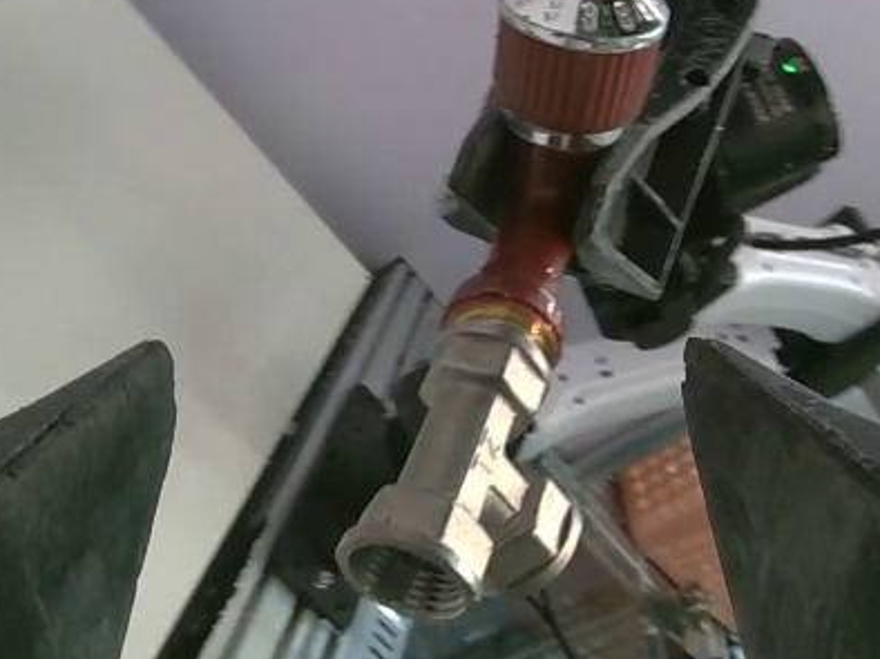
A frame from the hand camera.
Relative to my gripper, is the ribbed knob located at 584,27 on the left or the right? Right
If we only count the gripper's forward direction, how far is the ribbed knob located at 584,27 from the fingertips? 0.074 metres
